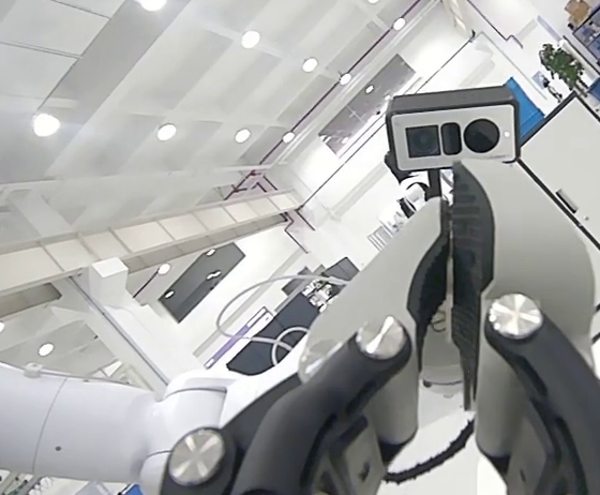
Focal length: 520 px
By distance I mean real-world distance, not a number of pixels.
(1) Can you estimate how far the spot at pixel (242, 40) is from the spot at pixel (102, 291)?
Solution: 10.0 feet
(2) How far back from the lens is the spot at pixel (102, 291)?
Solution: 19.1 feet
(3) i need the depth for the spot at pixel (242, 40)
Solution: 18.8 feet
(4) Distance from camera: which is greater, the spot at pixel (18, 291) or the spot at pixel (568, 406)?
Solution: The spot at pixel (18, 291)
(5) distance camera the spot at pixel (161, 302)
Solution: 23.6 feet
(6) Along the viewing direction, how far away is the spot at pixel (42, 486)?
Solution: 20.8 feet
